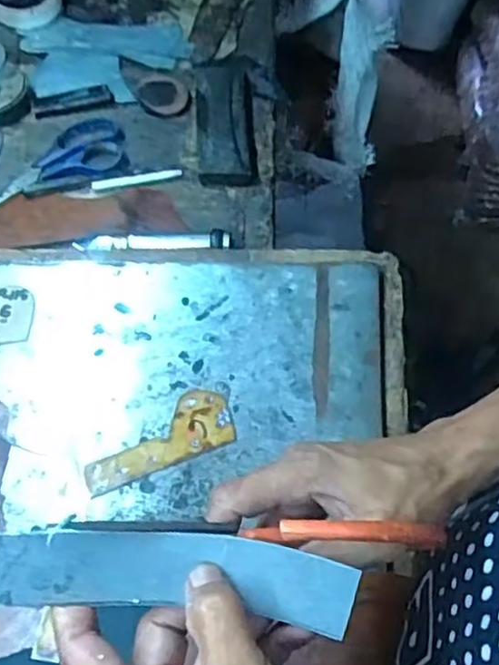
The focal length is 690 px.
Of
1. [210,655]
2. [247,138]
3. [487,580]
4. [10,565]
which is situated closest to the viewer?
[210,655]

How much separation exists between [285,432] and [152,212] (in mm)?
263

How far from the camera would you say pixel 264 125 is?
0.748m

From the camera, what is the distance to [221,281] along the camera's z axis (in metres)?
0.597

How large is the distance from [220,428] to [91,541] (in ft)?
0.805

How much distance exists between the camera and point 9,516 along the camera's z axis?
19.89 inches

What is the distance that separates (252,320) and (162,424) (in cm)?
11.5

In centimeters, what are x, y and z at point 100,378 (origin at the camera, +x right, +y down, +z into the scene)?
(-11.9, 3.9, 56.0)

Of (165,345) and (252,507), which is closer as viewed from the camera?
(252,507)

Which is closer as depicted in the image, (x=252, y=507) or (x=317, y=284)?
(x=252, y=507)

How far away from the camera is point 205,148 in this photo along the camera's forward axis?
0.715 metres

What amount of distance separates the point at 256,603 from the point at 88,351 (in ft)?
1.092

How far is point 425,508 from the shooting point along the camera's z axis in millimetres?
319

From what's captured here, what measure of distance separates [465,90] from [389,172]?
34.7 cm

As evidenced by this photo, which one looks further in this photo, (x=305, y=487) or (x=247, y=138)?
(x=247, y=138)

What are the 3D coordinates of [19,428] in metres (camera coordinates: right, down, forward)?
(-0.177, 0.076, 0.540)

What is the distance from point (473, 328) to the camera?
1.654 m

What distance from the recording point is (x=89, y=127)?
732mm

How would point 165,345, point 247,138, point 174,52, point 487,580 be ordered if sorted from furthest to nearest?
1. point 174,52
2. point 247,138
3. point 165,345
4. point 487,580

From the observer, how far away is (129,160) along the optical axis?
2.340 feet

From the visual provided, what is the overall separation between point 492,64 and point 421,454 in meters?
1.814

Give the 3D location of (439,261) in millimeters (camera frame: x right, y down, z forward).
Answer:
(484, -175, 1751)

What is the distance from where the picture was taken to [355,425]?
0.523 meters
